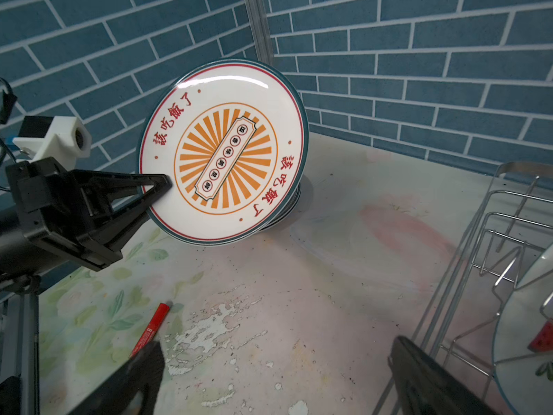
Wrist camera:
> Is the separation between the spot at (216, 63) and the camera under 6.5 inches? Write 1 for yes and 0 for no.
0
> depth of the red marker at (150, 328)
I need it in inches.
Along the camera's viewing axis, the red marker at (150, 328) is 13.1 inches out.
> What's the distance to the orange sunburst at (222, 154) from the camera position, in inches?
The orange sunburst at (222, 154) appears at a camera distance of 9.4 inches.
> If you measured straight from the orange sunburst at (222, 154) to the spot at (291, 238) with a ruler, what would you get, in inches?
The distance of the orange sunburst at (222, 154) from the spot at (291, 238) is about 8.5 inches.
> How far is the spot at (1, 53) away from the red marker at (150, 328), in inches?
The direct distance between the spot at (1, 53) and the red marker at (150, 328) works out to 18.1 inches.
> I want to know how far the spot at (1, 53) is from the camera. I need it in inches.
The range from the camera to the spot at (1, 53) is 14.4 inches.
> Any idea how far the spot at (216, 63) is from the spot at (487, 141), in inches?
The straight-line distance between the spot at (216, 63) and the spot at (487, 141) is 18.1 inches.
